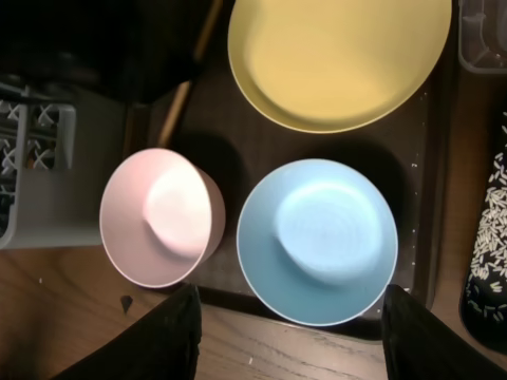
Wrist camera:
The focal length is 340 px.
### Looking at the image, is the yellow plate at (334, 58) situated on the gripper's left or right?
Right

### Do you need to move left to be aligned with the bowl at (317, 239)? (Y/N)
N

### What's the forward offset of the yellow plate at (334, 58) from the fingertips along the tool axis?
24.6 centimetres

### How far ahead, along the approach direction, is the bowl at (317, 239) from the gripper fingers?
17.6 centimetres

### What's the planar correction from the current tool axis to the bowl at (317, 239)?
Right 2.4 centimetres; down 8.9 centimetres

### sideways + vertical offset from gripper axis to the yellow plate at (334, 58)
Right 3.9 centimetres; up 5.1 centimetres

